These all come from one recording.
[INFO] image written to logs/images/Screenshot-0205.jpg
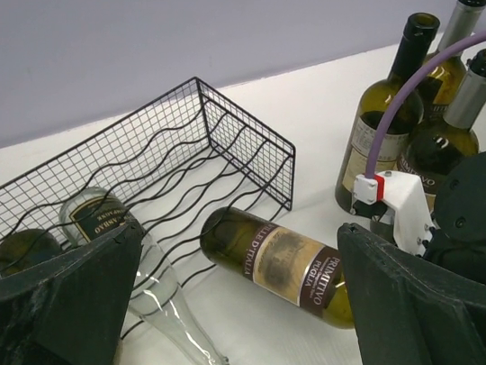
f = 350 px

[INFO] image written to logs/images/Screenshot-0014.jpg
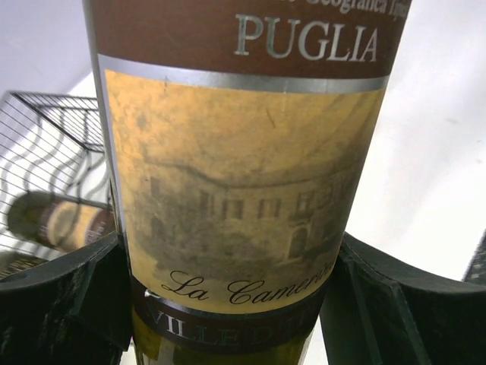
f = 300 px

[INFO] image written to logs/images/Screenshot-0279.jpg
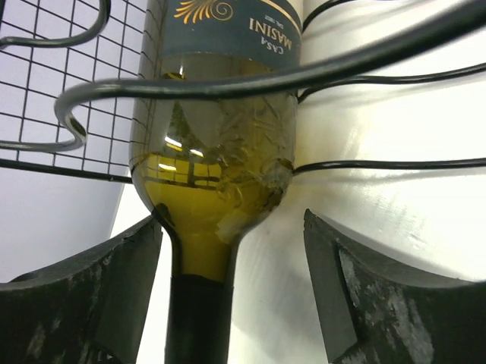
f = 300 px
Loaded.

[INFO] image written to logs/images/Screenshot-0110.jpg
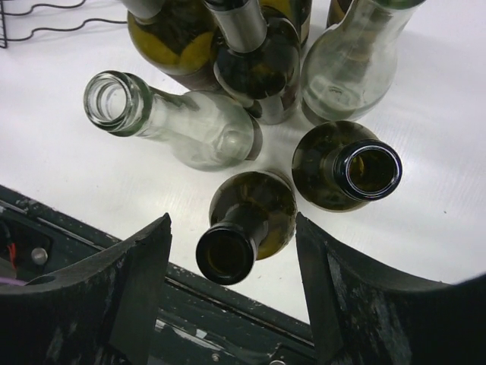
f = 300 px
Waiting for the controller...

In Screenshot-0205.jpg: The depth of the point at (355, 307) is 12.5 cm.
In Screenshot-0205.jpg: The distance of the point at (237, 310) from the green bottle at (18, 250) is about 28.3 cm.
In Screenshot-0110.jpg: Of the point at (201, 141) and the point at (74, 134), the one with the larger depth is the point at (74, 134).
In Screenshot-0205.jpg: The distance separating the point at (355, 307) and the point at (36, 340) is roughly 9.9 cm.
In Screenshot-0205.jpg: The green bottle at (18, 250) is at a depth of 43.9 cm.
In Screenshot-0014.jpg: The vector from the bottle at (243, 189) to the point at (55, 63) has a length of 64.8 cm.
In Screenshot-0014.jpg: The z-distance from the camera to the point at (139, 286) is 8.4 cm.
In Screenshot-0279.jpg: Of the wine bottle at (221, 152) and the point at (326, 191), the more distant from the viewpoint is the point at (326, 191).
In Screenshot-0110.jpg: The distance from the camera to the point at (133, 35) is 24.5 cm.
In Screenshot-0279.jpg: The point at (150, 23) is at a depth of 12.7 cm.
